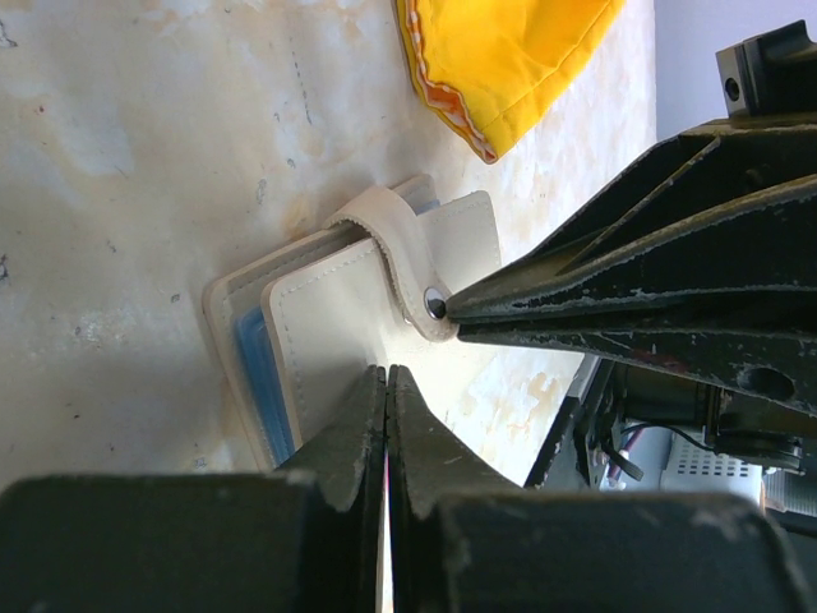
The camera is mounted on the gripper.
In which lateral direction, left or right, does the cream card holder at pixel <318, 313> sit relative to the gripper?

left

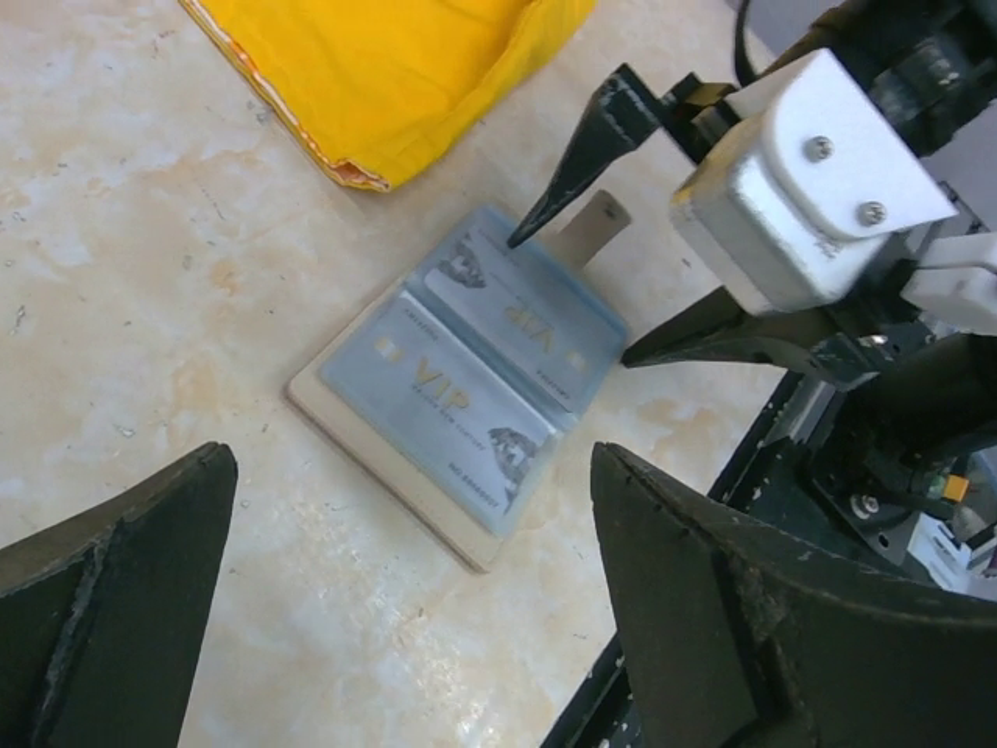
In which lateral direction, left or right, does the grey-blue VIP credit card at pixel <446, 412> sit relative to the gripper?

right

